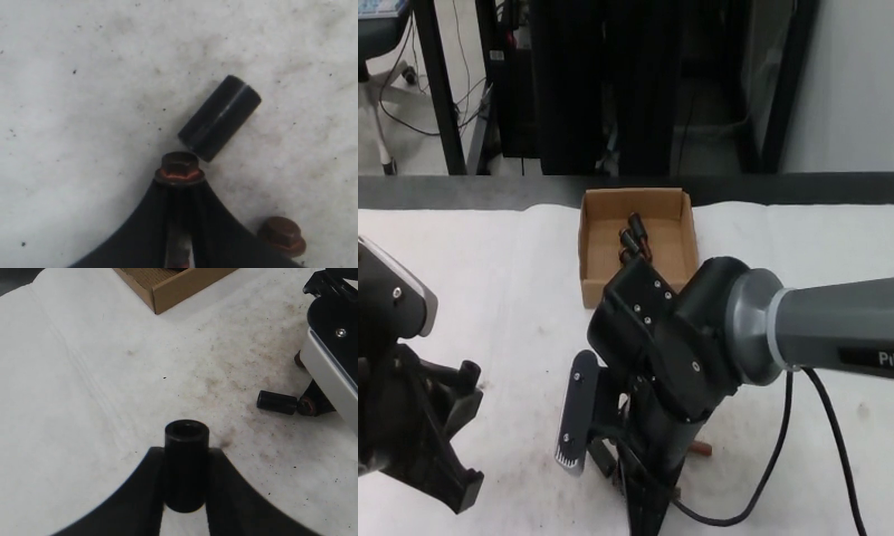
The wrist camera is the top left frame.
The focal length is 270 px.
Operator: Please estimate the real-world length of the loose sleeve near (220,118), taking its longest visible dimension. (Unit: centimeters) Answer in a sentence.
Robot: At its longest, the loose sleeve near (220,118) measures roughly 3.4 centimeters.
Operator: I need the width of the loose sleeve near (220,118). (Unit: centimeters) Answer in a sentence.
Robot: The loose sleeve near (220,118) has a width of 1.7 centimeters.
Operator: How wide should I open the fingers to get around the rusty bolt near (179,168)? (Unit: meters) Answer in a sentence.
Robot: Width-wise, the rusty bolt near (179,168) comes in at 0.017 meters.
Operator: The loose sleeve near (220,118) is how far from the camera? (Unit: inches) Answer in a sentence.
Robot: The loose sleeve near (220,118) has a depth from the camera of 4.2 inches.
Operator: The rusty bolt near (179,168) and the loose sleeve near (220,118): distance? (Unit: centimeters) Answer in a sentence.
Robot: distance from the rusty bolt near (179,168) to the loose sleeve near (220,118) is roughly 2.5 centimeters
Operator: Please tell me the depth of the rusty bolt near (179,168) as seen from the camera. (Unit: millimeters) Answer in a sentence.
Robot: The rusty bolt near (179,168) has a depth from the camera of 105 millimeters.
